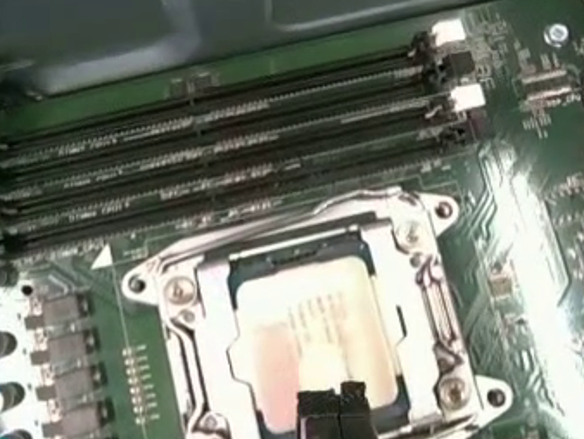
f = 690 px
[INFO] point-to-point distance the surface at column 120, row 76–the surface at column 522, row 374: 15.1 centimetres.
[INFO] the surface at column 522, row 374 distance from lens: 20.5 centimetres.
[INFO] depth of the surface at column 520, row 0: 21.8 centimetres.
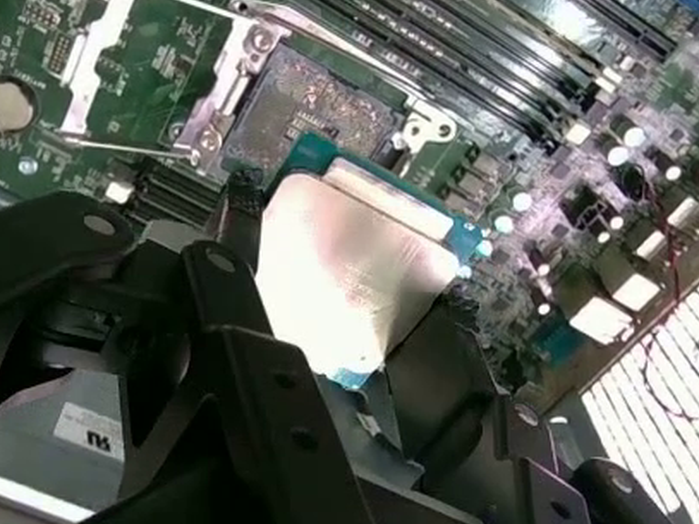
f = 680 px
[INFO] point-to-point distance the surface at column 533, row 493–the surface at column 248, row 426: 4.2 centimetres.
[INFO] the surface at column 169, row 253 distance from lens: 11.3 centimetres.
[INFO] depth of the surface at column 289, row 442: 7.4 centimetres.
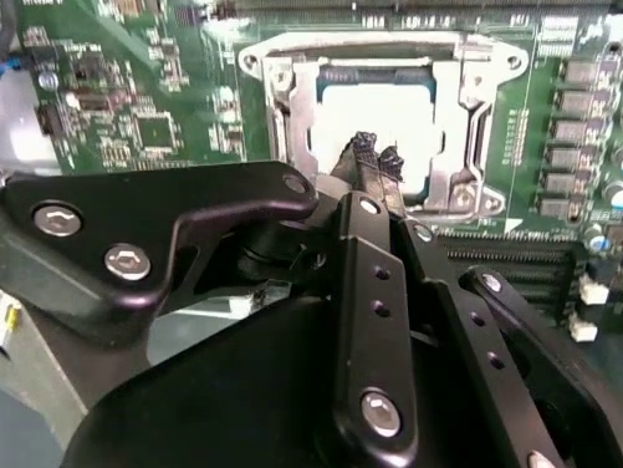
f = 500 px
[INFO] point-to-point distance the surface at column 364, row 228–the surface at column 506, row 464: 5.6 centimetres.
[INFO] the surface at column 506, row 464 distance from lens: 6.4 centimetres.
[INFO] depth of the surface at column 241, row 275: 10.8 centimetres.
